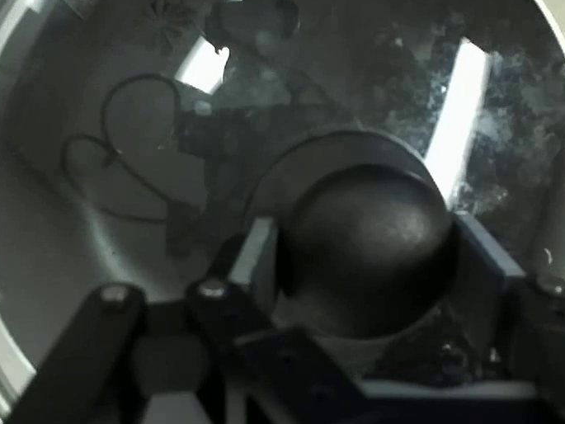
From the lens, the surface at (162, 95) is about 0.195 meters away.
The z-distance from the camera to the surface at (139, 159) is 0.199 meters.
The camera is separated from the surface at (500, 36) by 0.202 meters.
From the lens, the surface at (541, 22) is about 0.203 meters away.
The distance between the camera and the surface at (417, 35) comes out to 0.200 meters.
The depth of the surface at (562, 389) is 0.094 meters.
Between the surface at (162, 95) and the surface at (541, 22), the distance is 0.128 meters.
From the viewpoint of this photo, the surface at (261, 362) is 0.098 meters away.
